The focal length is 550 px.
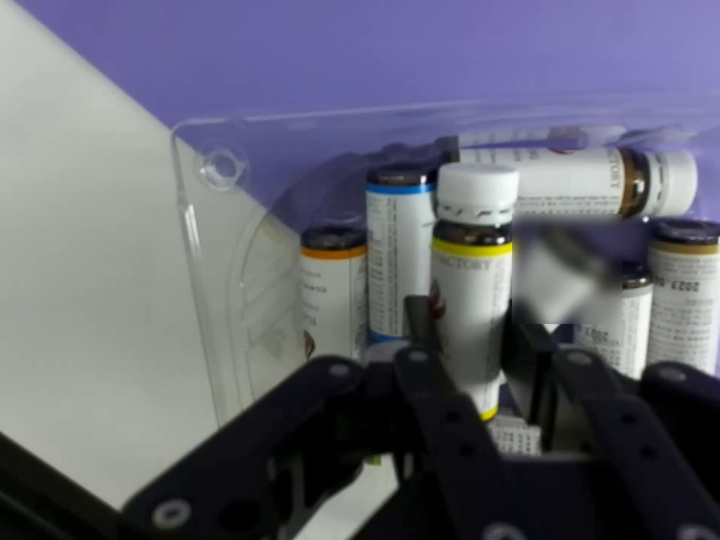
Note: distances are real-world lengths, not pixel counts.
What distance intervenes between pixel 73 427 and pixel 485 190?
0.212m

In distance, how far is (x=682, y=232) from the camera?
177 mm

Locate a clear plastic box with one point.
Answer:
(217, 316)

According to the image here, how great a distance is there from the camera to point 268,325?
0.717ft

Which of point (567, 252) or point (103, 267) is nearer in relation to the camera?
point (567, 252)

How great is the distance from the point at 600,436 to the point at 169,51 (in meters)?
0.180

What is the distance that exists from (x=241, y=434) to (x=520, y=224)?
11.4 cm

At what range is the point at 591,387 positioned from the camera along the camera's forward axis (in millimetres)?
113

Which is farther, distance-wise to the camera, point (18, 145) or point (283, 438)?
point (18, 145)

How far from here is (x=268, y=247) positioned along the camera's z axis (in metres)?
0.210

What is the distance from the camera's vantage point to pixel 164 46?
0.193 metres

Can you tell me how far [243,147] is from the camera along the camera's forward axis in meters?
0.200

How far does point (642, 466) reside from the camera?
0.084m

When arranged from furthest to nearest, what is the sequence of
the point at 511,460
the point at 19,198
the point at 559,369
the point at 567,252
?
the point at 19,198, the point at 567,252, the point at 559,369, the point at 511,460

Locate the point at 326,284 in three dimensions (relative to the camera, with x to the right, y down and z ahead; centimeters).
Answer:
(-1.1, 0.5, 18.8)

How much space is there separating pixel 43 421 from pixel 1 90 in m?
0.141

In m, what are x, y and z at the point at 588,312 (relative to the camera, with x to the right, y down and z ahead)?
(0.077, 0.014, 0.185)

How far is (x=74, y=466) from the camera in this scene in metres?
0.255
